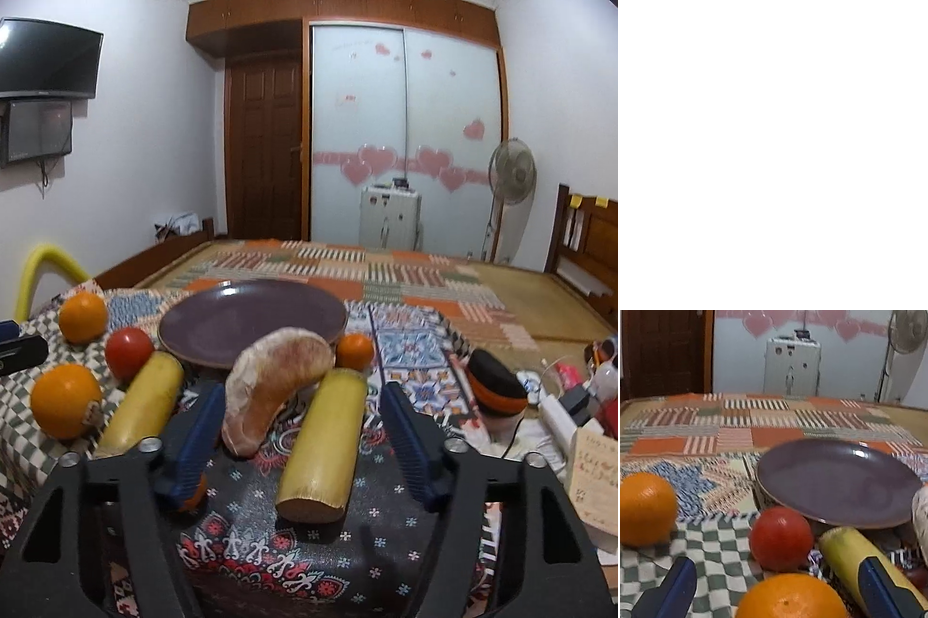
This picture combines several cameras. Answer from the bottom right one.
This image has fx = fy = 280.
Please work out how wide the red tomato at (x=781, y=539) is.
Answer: 2 inches
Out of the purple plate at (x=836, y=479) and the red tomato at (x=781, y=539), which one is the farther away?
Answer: The purple plate
